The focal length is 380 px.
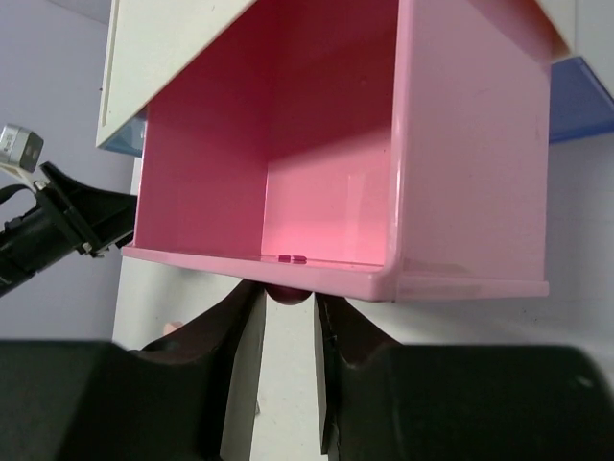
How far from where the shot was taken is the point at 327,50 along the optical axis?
6.90 inches

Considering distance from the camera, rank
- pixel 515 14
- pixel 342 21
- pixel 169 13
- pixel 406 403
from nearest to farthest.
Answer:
1. pixel 406 403
2. pixel 515 14
3. pixel 169 13
4. pixel 342 21

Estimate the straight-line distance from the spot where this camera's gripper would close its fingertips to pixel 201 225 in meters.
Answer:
0.07

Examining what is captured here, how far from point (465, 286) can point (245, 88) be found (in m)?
0.16

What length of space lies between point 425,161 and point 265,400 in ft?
1.05

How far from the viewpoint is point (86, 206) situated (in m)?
0.39

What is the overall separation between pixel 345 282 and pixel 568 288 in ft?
0.51

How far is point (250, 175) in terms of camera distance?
0.21m

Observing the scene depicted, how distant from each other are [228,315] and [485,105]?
7.8cm

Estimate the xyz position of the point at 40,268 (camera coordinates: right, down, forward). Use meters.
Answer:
(-0.288, 0.035, 0.401)

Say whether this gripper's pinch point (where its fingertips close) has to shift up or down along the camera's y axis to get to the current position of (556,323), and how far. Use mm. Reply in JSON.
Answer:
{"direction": "down", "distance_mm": 23}

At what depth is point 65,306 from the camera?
76.1 centimetres

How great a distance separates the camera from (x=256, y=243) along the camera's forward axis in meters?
0.21

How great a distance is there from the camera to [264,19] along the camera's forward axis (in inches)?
7.86

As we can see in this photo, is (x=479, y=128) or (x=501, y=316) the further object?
(x=501, y=316)

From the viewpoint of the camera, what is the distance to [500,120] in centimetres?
8.7

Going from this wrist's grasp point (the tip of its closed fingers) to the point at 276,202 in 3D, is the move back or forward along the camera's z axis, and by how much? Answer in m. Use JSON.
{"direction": "forward", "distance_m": 0.055}

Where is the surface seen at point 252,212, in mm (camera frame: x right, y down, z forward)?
(-30, -13, 207)

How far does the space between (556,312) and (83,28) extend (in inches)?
35.76

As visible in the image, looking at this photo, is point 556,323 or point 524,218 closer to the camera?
point 524,218

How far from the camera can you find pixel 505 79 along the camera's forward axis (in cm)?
8.8

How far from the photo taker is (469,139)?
0.08 meters

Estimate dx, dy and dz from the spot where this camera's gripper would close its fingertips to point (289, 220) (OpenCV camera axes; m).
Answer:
(-0.003, -0.025, 0.046)

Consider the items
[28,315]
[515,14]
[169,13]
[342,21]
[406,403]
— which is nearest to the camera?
[406,403]

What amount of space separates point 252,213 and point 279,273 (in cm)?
13.6

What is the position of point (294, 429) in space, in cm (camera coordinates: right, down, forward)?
(-1.1, 15.8, 30.5)

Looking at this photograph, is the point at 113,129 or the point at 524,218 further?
the point at 113,129
